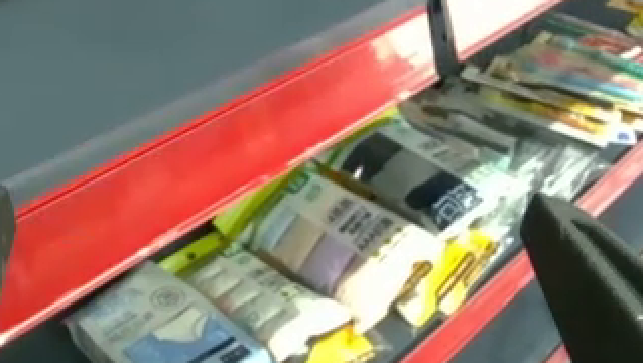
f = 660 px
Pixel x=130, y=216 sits 24.8 centimeters from the camera.
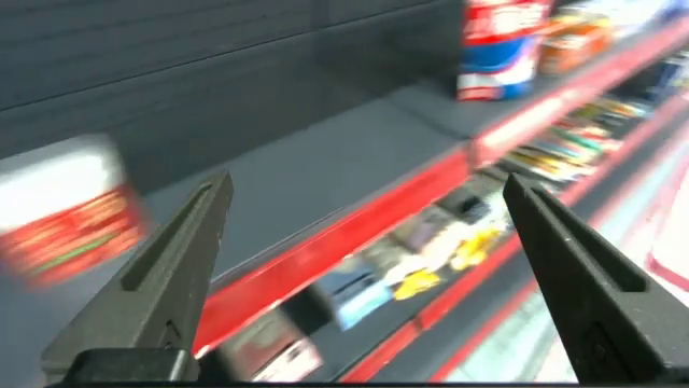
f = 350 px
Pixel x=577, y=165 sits 104.4 centimeters from the camera.
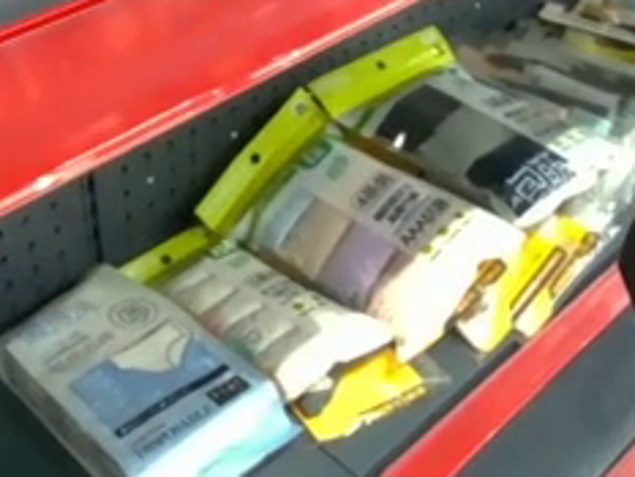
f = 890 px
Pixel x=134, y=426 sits 57.6 centimeters from the camera.
